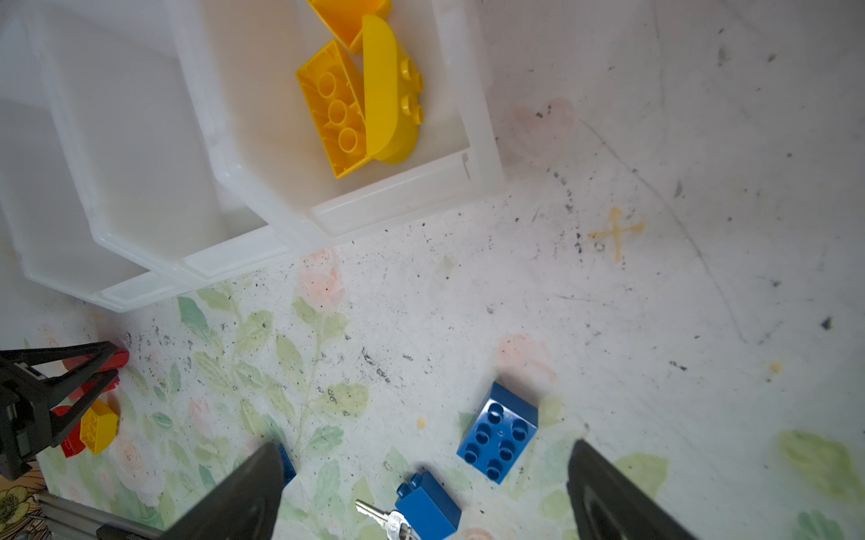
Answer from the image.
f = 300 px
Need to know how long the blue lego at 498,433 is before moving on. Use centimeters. Approximately 5.1 centimeters
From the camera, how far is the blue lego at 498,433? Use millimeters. Approximately 185 millimeters
